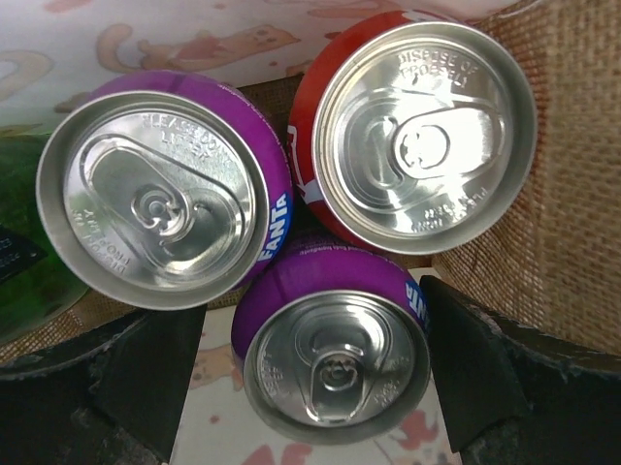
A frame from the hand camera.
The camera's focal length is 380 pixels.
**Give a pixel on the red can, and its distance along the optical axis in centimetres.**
[427, 135], 8.8 cm

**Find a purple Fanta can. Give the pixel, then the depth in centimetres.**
[155, 198], 9.1 cm

